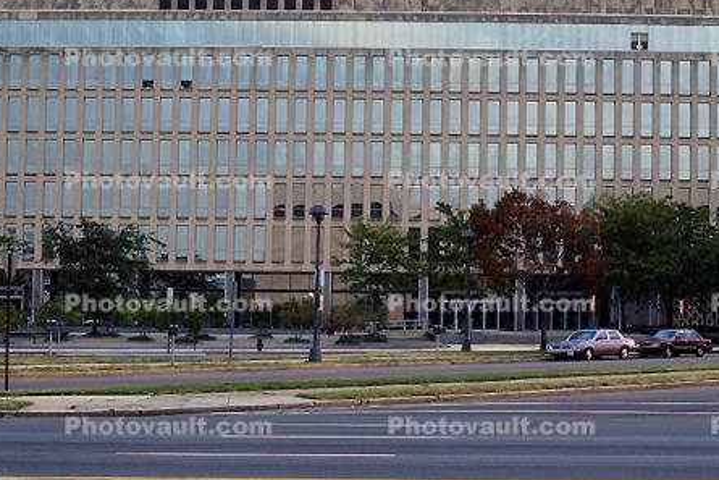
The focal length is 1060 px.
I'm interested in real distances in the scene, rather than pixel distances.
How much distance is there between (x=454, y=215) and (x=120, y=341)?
24.2 meters

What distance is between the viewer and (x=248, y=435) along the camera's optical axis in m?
16.6

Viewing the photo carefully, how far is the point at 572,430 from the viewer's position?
1781 centimetres

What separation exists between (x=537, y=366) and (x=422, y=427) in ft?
66.6

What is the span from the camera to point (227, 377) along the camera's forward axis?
2986cm

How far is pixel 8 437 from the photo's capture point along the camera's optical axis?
15.9m

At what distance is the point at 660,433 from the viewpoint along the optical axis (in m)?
17.6

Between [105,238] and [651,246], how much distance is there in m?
31.2

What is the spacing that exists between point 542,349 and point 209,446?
1284 inches

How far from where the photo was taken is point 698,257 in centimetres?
6257

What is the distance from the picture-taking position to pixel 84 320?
6188 centimetres

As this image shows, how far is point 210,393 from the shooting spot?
76.4 ft

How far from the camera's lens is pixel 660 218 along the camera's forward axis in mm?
62439

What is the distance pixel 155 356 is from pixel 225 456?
91.1ft

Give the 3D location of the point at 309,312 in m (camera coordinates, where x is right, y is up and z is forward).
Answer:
(-3.03, -4.41, 63.71)

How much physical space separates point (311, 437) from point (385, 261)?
5148 centimetres

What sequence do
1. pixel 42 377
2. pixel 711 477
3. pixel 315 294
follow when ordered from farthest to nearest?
pixel 315 294 → pixel 42 377 → pixel 711 477

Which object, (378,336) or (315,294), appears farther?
(378,336)

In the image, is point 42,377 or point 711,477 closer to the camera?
point 711,477

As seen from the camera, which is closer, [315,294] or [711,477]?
[711,477]

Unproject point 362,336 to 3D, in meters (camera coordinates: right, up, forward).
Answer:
(0.17, -5.11, 55.40)

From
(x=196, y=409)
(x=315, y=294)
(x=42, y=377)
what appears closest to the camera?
(x=196, y=409)

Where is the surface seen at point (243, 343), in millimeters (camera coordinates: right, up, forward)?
(-5938, -5284, 53636)
